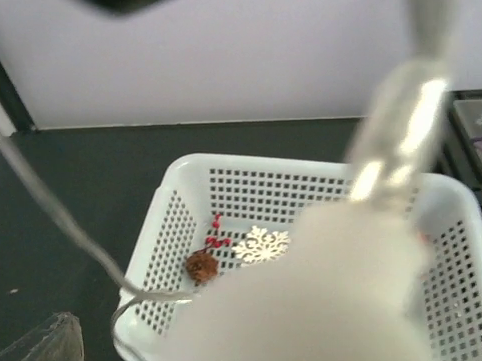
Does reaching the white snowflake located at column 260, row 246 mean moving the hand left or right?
right

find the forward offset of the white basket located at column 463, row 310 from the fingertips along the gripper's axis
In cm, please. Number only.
22.6

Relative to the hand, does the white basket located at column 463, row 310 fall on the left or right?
right

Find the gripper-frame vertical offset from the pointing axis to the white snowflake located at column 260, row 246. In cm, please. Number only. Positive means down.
20.9

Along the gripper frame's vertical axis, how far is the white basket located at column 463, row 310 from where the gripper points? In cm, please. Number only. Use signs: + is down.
19.1

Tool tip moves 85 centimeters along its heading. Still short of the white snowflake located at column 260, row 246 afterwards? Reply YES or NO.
NO.

